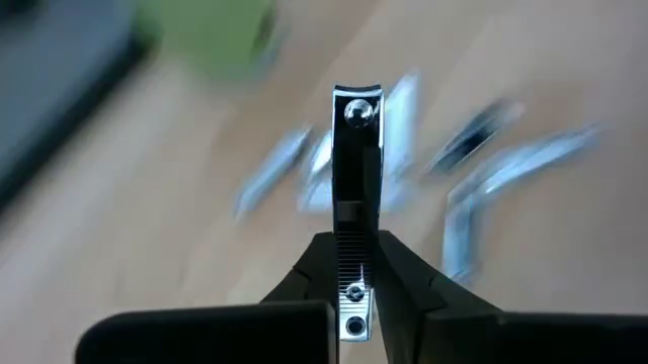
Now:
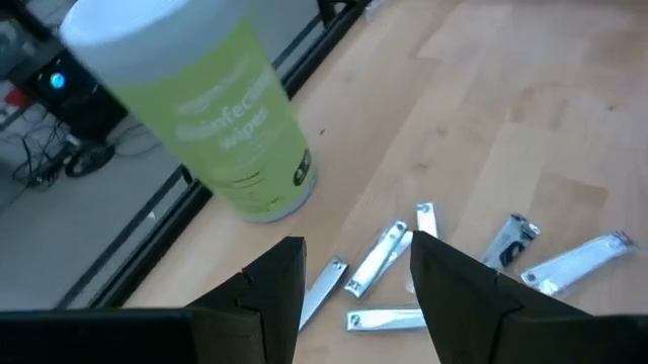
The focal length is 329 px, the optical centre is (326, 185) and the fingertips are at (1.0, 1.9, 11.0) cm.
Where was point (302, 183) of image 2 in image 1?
[264, 48]
